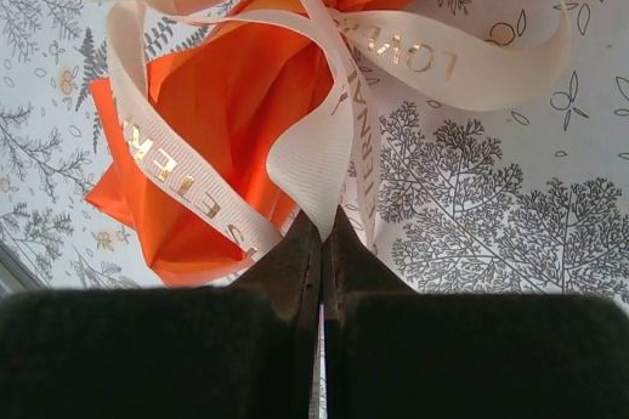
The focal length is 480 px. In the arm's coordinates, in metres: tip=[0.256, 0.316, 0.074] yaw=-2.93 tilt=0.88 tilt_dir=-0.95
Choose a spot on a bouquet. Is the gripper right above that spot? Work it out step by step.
Bouquet: pixel (219, 106)
Spot straight below the gripper: (389, 186)
Error right in the picture ≈ -0.034 m
Error up in the picture ≈ 0.034 m
Picture right, in the arm's axes = (cos(yaw), sin(yaw)) = (cos(-2.93), sin(-2.93)) = (-0.978, -0.210)
Picture up, in the arm's axes = (-sin(yaw), cos(yaw)) = (0.210, -0.978)
Move = error right × picture right + error up × picture up = -0.034 × (-0.978, -0.210) + 0.034 × (0.210, -0.978) = (0.040, -0.026) m
Goal = tip + move = (0.256, 0.316) + (0.040, -0.026) = (0.296, 0.290) m
Distance to move = √(0.040² + (-0.026)²) = 0.048 m
Lined up (within 0.02 m)? 0.048 ≥ 0.02, so no
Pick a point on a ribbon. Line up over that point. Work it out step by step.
Ribbon: pixel (304, 160)
Spot straight below the gripper: (389, 186)
Error right in the picture ≈ 0.010 m, ignoring height (the point only appears left of the landing spot because of the viewpoint)
Error up in the picture ≈ 0.020 m
Picture right, in the arm's axes = (cos(yaw), sin(yaw)) = (cos(-2.93), sin(-2.93)) = (-0.978, -0.210)
Picture up, in the arm's axes = (-sin(yaw), cos(yaw)) = (0.210, -0.978)
Move = error right × picture right + error up × picture up = 0.010 × (-0.978, -0.210) + 0.020 × (0.210, -0.978) = (-0.006, -0.022) m
Goal = tip + move = (0.256, 0.316) + (-0.006, -0.022) = (0.250, 0.294) m
Distance to move = √((-0.006)² + (-0.022)²) = 0.023 m
Lined up to begin with (within 0.02 m)? 0.023 ≥ 0.02, so no
